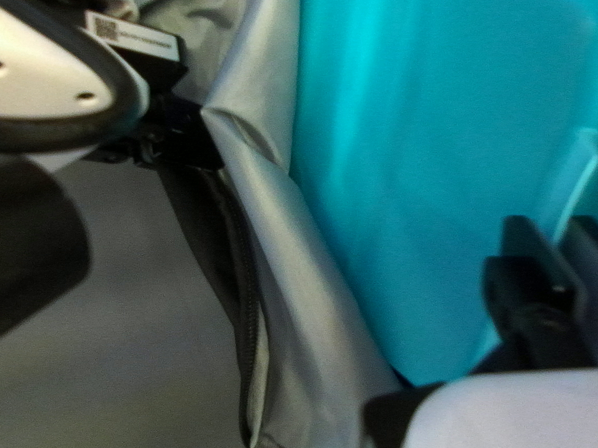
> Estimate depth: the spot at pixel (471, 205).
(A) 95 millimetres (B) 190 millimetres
B
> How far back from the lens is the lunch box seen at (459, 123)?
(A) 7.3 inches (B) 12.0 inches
A
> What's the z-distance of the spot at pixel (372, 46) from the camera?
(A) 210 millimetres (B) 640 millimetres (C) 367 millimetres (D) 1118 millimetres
A
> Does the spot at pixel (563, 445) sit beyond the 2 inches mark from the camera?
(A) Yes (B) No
A
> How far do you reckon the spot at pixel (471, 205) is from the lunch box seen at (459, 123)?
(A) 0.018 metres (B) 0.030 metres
B
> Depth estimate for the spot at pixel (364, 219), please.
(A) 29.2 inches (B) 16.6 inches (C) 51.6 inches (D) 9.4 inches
D
